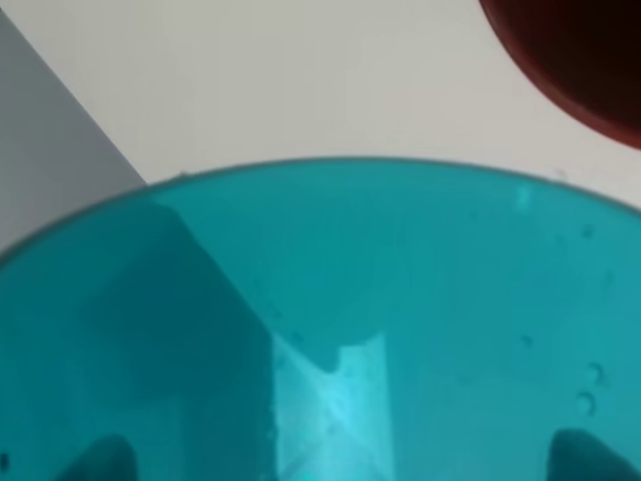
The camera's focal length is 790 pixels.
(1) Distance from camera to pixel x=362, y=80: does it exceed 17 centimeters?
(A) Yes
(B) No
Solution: A
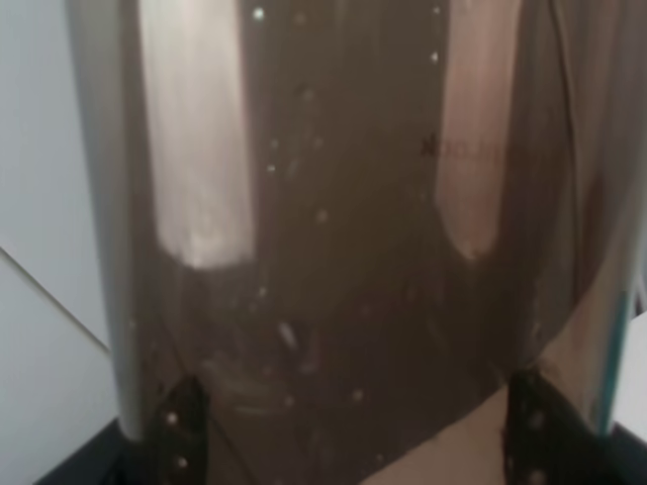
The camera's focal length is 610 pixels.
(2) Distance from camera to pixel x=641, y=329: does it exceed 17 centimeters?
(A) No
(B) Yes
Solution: B
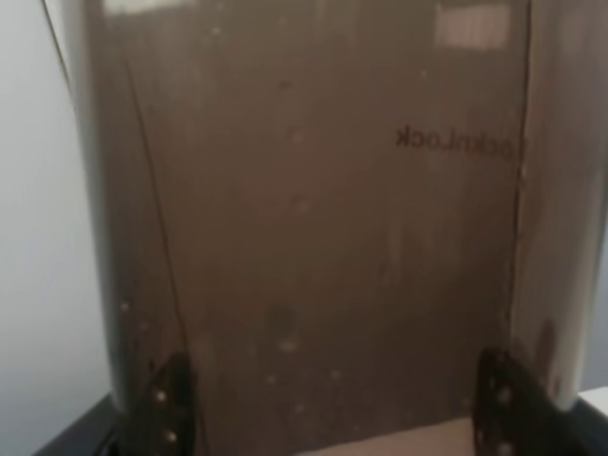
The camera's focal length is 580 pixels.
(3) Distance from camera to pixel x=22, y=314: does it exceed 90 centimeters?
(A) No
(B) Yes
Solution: A
